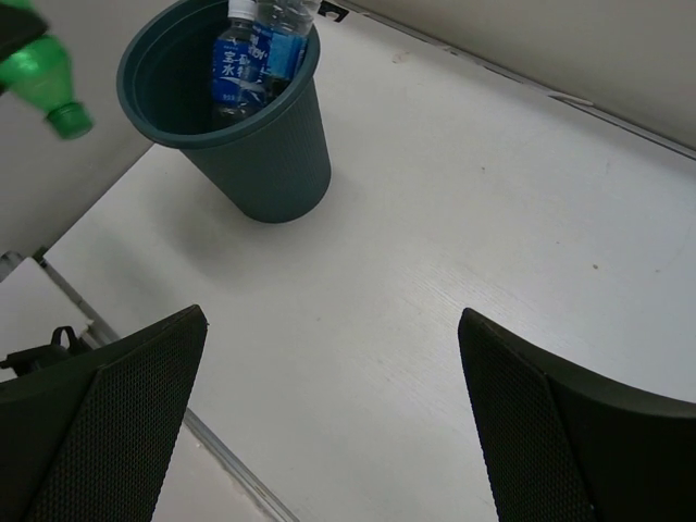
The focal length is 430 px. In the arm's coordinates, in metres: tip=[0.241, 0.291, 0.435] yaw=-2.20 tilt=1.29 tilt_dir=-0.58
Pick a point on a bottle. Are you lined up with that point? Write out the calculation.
Bottle: pixel (37, 73)
Where the gripper would land if lowered straight down: (400, 410)
Gap right in the picture ≈ -0.243 m
Gap up in the picture ≈ 0.214 m
Picture right, in the arm's axes = (cos(yaw), sin(yaw)) = (cos(-2.20), sin(-2.20)) = (-0.589, -0.808)
Picture up, in the arm's axes = (-sin(yaw), cos(yaw)) = (0.808, -0.589)
Move = gap right × picture right + gap up × picture up = -0.243 × (-0.589, -0.808) + 0.214 × (0.808, -0.589) = (0.316, 0.070) m
New position = tip + move = (0.241, 0.291) + (0.316, 0.070) = (0.557, 0.361) m
Distance to move = √(0.316² + 0.070²) = 0.324 m
Lined up (within 0.02 m)? 0.324 ≥ 0.02, so no
